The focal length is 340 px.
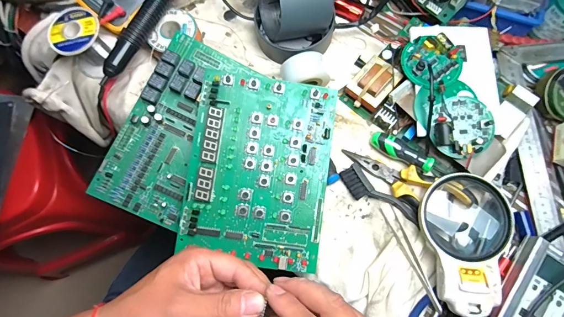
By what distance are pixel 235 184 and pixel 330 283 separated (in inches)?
6.31

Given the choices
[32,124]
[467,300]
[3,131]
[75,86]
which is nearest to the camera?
[467,300]

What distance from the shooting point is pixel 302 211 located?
0.397 m

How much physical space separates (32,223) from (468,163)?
0.778 m

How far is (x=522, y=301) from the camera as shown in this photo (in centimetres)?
36.8

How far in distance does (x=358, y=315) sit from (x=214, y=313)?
108 millimetres

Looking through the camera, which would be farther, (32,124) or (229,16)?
(32,124)

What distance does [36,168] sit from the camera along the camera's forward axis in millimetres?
662

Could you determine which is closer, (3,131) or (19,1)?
(19,1)

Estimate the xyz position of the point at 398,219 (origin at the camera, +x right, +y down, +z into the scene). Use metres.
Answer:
(0.138, 0.072, 0.408)

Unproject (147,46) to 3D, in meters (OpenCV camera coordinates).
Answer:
(-0.182, -0.152, 0.465)

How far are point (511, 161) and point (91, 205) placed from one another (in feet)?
2.615

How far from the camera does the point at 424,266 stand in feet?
1.306

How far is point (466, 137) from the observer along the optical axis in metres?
0.399

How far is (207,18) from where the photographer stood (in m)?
0.501

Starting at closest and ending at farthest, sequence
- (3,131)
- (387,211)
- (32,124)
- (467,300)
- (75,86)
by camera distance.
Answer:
(467,300) < (387,211) < (75,86) < (3,131) < (32,124)

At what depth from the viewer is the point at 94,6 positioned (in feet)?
1.502

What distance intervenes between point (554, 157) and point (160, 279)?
473mm

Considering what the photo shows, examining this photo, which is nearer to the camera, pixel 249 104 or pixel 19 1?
pixel 249 104

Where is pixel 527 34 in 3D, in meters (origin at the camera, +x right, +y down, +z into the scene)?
(0.340, -0.172, 0.476)

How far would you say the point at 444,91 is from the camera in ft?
1.327

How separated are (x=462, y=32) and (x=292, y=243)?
335mm

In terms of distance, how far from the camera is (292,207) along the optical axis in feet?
1.302
